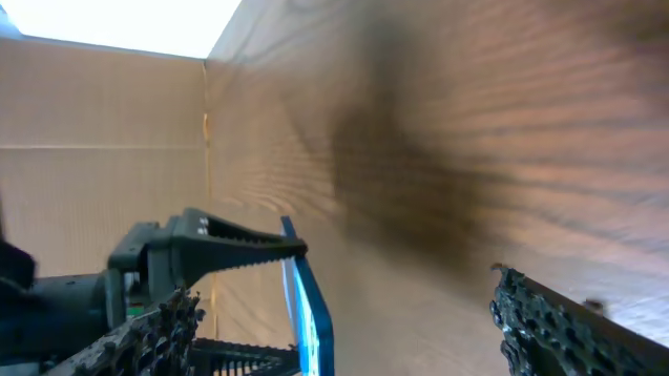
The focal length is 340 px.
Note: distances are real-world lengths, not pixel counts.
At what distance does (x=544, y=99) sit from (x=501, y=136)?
27 millimetres

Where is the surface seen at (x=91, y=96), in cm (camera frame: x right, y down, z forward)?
(-52.7, -20.0, 72.7)

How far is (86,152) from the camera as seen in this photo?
2.367ft

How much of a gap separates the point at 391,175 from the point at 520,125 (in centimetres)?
10.4

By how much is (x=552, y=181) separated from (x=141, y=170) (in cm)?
81.8

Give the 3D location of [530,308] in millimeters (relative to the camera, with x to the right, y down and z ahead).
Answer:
(47, 29, 81)

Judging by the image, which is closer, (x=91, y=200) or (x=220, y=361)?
(x=220, y=361)

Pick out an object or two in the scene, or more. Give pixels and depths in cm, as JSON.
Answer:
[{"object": "pale wall", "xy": [92, 115], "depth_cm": 72.8}]

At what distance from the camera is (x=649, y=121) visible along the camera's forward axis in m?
0.13

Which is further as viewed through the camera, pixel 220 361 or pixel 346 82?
pixel 346 82

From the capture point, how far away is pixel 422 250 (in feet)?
0.78

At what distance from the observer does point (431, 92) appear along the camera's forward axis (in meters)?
0.22

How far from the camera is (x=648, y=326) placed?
134 mm

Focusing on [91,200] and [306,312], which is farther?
[91,200]

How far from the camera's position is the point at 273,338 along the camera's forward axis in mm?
506

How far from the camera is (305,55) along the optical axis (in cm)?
37.4

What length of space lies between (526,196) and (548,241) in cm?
2.3

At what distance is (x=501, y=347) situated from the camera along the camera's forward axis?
79mm
